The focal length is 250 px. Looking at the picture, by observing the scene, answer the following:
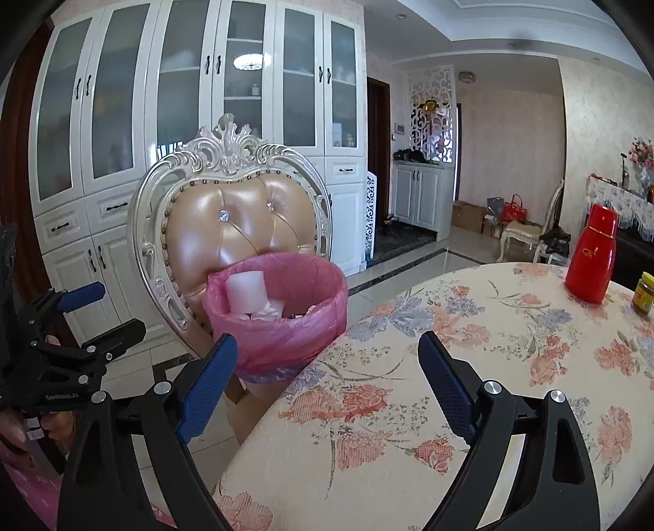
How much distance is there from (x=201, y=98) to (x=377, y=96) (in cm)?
251.5

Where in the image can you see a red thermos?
(593,253)

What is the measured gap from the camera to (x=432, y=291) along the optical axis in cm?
44.9

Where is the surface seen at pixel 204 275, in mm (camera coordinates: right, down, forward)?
(-237, 11, 439)

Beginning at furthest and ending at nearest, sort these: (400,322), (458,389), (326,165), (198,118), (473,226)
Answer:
(473,226), (326,165), (198,118), (400,322), (458,389)

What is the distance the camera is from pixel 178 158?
396 mm

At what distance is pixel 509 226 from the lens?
2.205 m

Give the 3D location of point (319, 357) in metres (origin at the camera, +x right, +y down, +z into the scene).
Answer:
(-0.013, 0.111, 0.307)

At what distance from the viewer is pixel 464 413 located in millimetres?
66

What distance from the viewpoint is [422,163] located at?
9.303 feet

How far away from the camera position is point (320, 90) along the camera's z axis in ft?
4.516

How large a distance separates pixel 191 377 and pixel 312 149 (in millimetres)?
1670

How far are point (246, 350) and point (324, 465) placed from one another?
19.4 centimetres

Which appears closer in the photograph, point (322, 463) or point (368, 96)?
point (322, 463)

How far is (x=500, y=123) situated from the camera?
2.645 meters

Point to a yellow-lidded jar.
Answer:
(644,294)

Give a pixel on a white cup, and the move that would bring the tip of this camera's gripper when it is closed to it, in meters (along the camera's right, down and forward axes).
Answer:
(247, 292), offset (-0.142, 0.002, 0.292)

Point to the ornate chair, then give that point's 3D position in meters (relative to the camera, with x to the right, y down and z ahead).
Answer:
[229,221], at (-0.201, -0.099, 0.475)

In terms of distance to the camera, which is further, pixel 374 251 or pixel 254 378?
pixel 374 251

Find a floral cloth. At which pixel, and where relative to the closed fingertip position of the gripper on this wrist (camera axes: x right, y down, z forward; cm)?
(507, 347), offset (26.3, 7.8, 16.3)

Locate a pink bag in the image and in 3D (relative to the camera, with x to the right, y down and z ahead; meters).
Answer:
[282, 339], at (-0.061, 0.090, 0.315)

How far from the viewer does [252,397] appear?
517 mm

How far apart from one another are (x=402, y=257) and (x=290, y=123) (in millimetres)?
1711
